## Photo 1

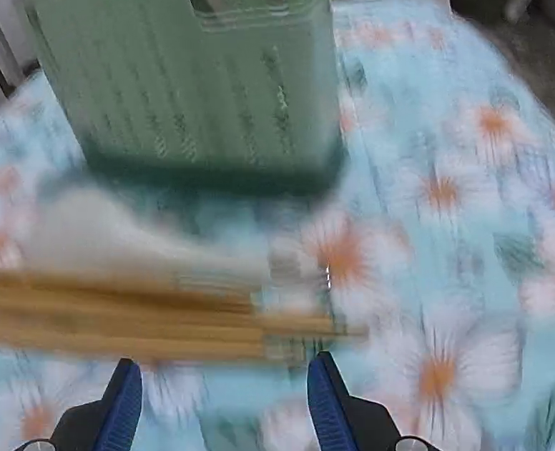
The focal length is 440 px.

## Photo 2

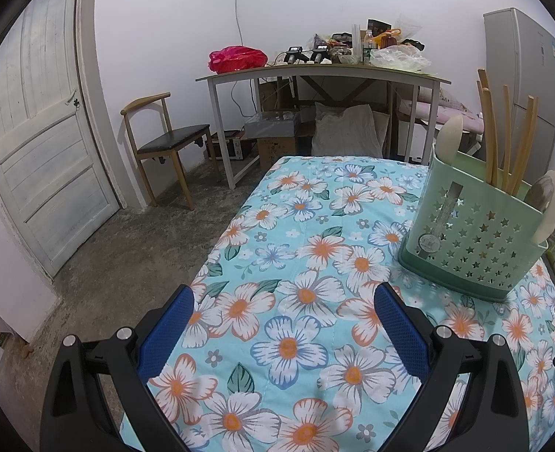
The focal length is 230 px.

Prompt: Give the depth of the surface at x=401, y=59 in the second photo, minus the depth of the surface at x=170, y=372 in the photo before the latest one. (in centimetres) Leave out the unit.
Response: 50.7

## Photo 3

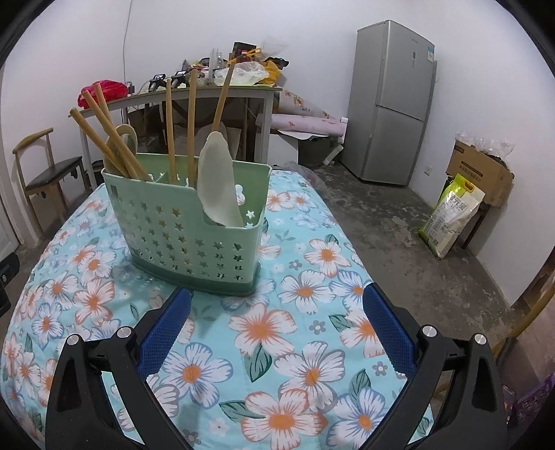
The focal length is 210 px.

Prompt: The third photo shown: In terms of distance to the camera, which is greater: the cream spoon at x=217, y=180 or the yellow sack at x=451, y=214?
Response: yellow sack

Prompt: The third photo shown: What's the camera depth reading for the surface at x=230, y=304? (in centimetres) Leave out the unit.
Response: 22.4

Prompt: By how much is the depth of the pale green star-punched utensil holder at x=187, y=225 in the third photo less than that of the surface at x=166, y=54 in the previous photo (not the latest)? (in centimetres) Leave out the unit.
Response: 94.4

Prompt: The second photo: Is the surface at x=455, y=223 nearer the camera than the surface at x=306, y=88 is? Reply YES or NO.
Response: YES

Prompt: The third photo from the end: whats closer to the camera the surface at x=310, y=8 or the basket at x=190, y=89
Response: surface at x=310, y=8

